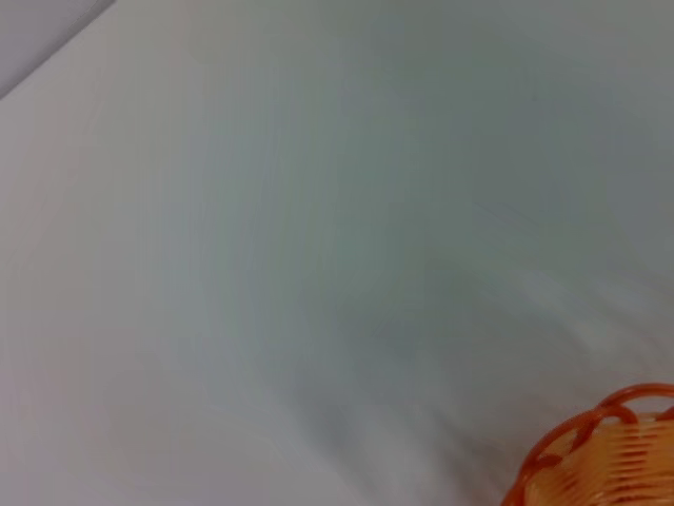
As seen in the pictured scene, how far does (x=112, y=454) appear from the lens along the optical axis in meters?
0.23

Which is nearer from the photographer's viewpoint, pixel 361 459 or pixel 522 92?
pixel 361 459

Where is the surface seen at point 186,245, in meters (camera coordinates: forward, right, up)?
(0.257, -0.057, 0.004)

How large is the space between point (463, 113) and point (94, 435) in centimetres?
19.2

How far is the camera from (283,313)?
0.25m

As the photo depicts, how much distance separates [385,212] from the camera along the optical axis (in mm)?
257

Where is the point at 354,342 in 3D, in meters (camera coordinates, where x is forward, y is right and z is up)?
(0.241, 0.009, -0.032)

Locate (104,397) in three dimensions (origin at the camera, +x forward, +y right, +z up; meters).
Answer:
(0.239, -0.083, -0.053)

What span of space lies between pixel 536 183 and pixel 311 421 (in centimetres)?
12.9

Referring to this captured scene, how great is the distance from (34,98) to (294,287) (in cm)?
14.4

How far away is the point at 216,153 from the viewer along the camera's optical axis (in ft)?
0.88

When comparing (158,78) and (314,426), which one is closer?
(314,426)

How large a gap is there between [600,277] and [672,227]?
0.04 metres

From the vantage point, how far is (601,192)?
0.842 feet

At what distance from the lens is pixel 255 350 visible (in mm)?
242

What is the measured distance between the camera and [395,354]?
9.41 inches

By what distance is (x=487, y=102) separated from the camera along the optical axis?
271 mm

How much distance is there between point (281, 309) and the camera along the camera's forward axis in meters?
0.25

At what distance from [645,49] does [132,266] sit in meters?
0.23

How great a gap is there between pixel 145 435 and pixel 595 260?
0.18 metres
